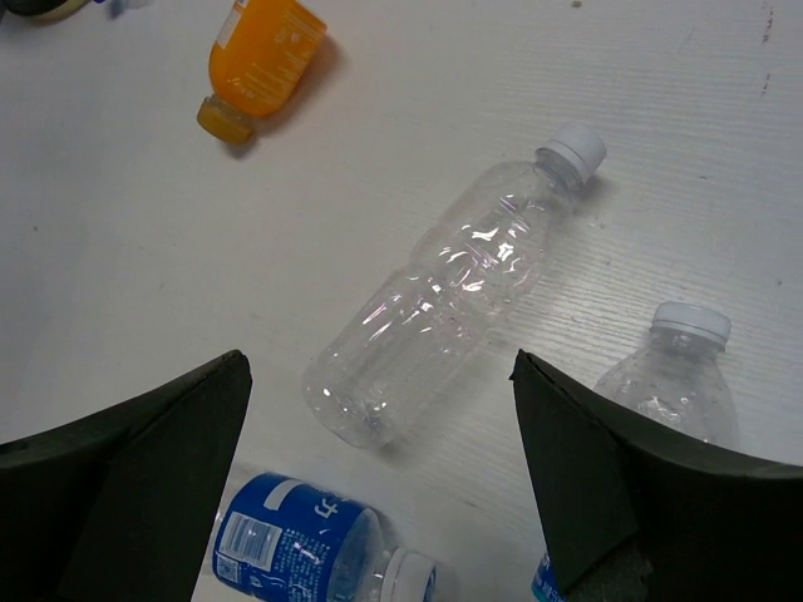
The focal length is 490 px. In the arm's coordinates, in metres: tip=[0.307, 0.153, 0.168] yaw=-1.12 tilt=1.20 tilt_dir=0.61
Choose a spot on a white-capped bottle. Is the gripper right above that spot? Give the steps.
White-capped bottle: pixel (472, 266)
Spot straight below the gripper: (489, 406)
Gap right in the picture ≈ 0.002 m
Gap up in the picture ≈ 0.071 m
Picture right, in the arm's axes = (cos(yaw), sin(yaw)) = (cos(-1.12), sin(-1.12)) = (0.436, -0.900)
Picture up, in the arm's axes = (-sin(yaw), cos(yaw)) = (0.900, 0.436)
Move = gap right × picture right + gap up × picture up = 0.002 × (0.436, -0.900) + 0.071 × (0.900, 0.436) = (0.065, 0.029) m
Goal = tip + move = (0.307, 0.153) + (0.065, 0.029) = (0.372, 0.182) m
Distance to move = √(0.065² + 0.029²) = 0.071 m
Lined up (within 0.02 m)? 0.071 ≥ 0.02, so no
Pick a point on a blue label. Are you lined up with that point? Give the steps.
Blue label: pixel (285, 527)
Spot straight below the gripper: (489, 406)
Gap right in the picture ≈ -0.099 m
Gap up in the picture ≈ -0.065 m
Picture right, in the arm's axes = (cos(yaw), sin(yaw)) = (cos(-1.12), sin(-1.12)) = (0.436, -0.900)
Picture up, in the arm's axes = (-sin(yaw), cos(yaw)) = (0.900, 0.436)
Move = gap right × picture right + gap up × picture up = -0.099 × (0.436, -0.900) + (-0.065) × (0.900, 0.436) = (-0.102, 0.061) m
Goal = tip + move = (0.307, 0.153) + (-0.102, 0.061) = (0.205, 0.214) m
Distance to move = √((-0.102)² + 0.061²) = 0.119 m
Lined up (within 0.02 m)? 0.119 ≥ 0.02, so no
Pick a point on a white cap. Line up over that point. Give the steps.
White cap: pixel (575, 141)
Spot straight below the gripper: (489, 406)
Gap right in the picture ≈ 0.061 m
Gap up in the picture ≈ 0.133 m
Picture right, in the arm's axes = (cos(yaw), sin(yaw)) = (cos(-1.12), sin(-1.12)) = (0.436, -0.900)
Picture up, in the arm's axes = (-sin(yaw), cos(yaw)) = (0.900, 0.436)
Move = gap right × picture right + gap up × picture up = 0.061 × (0.436, -0.900) + 0.133 × (0.900, 0.436) = (0.146, 0.003) m
Goal = tip + move = (0.307, 0.153) + (0.146, 0.003) = (0.453, 0.156) m
Distance to move = √(0.146² + 0.003²) = 0.146 m
Lined up before moving (within 0.02 m)? 0.146 ≥ 0.02, so no
